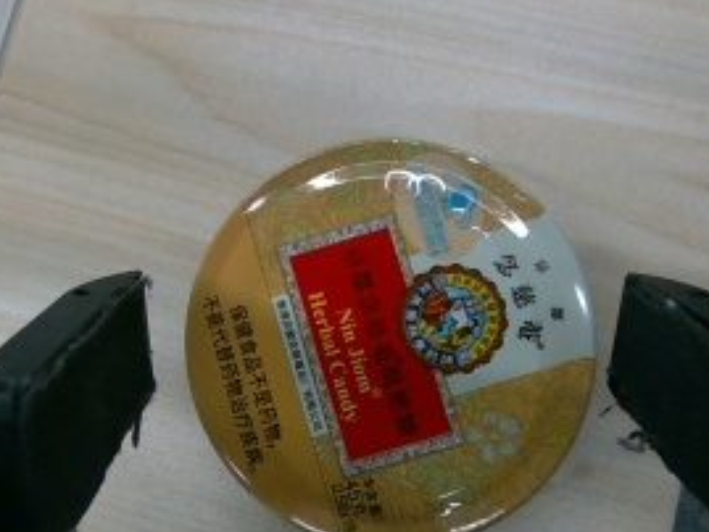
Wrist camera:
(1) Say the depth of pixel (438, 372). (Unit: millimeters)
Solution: Estimated at 97mm.
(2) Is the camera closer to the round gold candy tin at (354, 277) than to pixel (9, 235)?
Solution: yes
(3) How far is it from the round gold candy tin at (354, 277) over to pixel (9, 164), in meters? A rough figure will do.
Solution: Roughly 0.09m.
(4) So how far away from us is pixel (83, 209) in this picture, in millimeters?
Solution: 124mm or so.
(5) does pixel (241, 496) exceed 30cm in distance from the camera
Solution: no
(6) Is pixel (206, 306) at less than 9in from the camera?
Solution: yes
